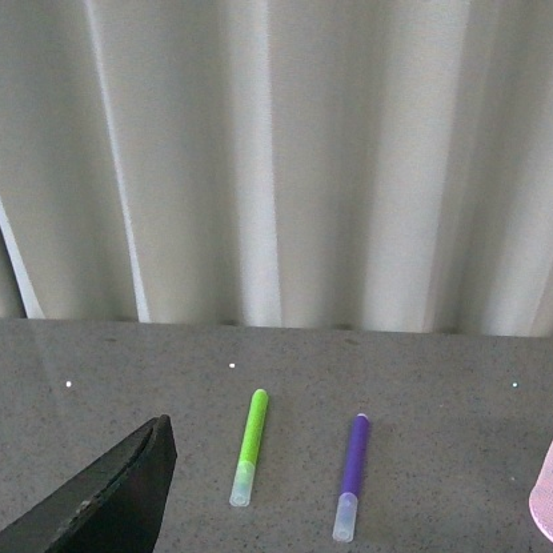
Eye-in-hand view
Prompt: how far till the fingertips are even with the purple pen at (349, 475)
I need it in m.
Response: About 0.250 metres along the axis.

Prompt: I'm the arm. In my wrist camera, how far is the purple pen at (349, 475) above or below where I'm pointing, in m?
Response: Around 0.264 metres down, I think.

